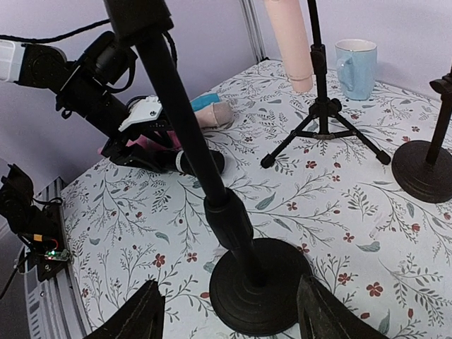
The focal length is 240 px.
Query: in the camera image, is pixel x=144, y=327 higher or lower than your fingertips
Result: Lower.
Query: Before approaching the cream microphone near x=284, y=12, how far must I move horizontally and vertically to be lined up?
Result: Right 5.2 centimeters / up 13.7 centimeters.
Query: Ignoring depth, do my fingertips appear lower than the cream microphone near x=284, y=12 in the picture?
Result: Yes.
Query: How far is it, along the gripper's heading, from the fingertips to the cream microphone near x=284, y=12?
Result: 16.4 centimeters.
